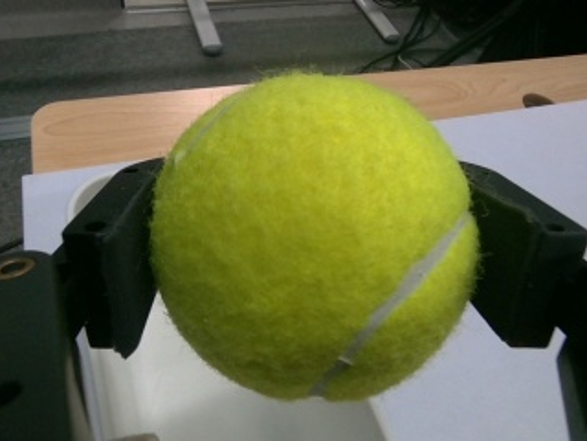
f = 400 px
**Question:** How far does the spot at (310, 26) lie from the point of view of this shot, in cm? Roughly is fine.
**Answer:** Depth: 172 cm.

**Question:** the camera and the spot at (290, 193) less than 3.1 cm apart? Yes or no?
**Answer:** no

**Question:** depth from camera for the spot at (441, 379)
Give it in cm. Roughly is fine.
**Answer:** 26 cm.

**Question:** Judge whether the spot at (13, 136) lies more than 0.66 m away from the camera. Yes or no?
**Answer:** yes

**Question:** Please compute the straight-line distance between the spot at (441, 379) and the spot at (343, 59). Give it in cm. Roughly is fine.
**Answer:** 156 cm or so.

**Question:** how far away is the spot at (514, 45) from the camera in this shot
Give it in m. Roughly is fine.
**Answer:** About 1.49 m from the camera.

